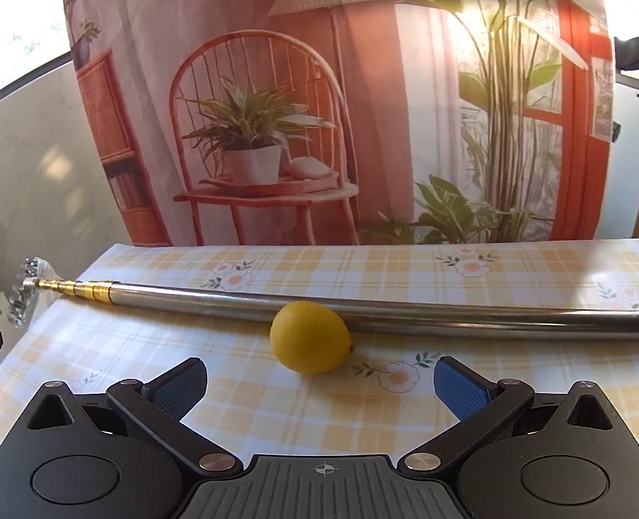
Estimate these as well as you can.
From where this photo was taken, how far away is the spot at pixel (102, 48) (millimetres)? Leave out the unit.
630
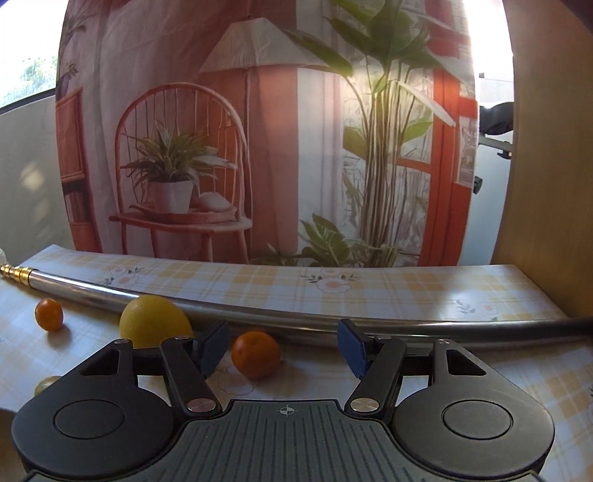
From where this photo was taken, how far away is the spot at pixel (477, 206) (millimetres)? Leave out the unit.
653
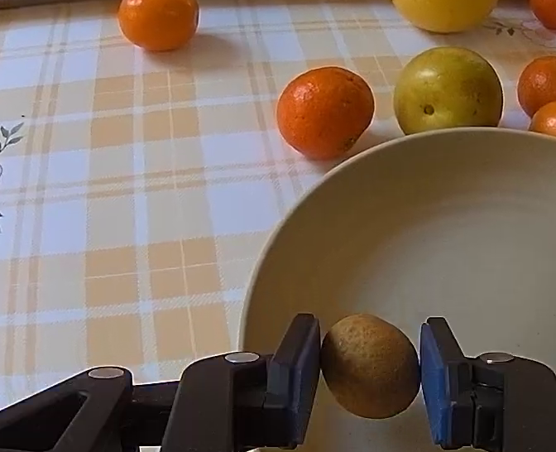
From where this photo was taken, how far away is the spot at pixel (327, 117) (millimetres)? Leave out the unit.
236
